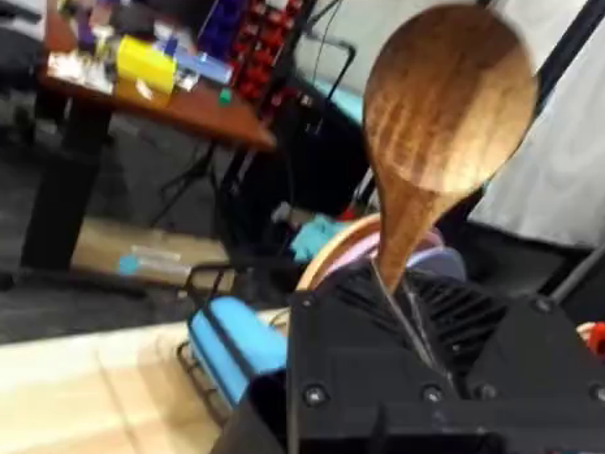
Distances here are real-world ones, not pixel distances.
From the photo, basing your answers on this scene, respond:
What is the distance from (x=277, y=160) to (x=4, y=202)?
128.4 cm

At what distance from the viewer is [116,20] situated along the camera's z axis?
6.440ft

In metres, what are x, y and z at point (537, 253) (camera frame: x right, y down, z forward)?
(0.995, 0.111, 2.049)

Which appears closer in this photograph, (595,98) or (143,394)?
(143,394)

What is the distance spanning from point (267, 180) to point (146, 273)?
974 mm

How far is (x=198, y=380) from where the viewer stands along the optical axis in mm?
405

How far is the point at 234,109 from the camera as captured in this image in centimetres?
163.8

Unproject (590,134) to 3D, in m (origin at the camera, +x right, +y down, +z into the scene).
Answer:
(0.923, -0.297, 1.568)

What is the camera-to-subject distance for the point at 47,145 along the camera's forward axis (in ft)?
8.235

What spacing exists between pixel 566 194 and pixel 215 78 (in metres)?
1.357

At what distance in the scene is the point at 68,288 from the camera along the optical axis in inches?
66.72

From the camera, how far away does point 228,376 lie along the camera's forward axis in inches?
13.70

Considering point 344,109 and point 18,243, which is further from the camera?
point 344,109

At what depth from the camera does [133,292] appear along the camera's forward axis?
1833 mm

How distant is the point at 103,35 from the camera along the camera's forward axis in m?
1.545

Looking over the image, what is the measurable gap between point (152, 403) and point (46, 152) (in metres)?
2.432

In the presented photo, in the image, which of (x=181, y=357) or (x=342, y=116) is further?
(x=342, y=116)

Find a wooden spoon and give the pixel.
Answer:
(449, 103)
